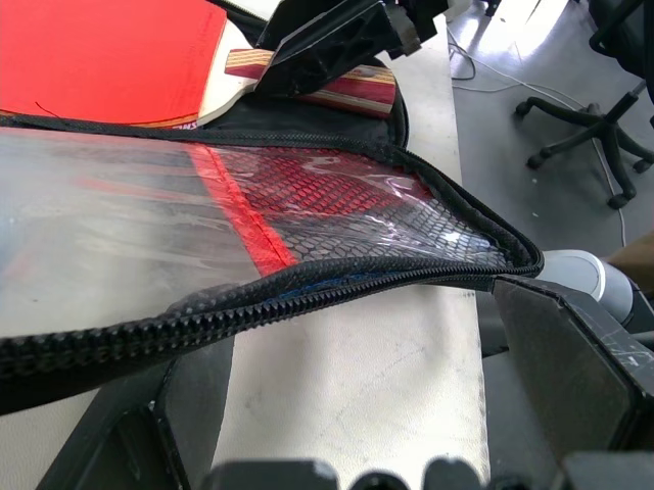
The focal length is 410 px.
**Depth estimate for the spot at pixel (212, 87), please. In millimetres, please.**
That's 218 millimetres.

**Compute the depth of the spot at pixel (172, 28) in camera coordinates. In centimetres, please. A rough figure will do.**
Approximately 24 centimetres.

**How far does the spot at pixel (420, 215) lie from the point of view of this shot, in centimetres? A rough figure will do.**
The spot at pixel (420, 215) sits about 17 centimetres away.

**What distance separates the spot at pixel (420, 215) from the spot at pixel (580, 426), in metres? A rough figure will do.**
Just about 0.11 metres.

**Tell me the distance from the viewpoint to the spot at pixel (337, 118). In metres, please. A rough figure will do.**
0.23 metres from the camera.

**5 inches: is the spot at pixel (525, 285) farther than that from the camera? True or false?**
false

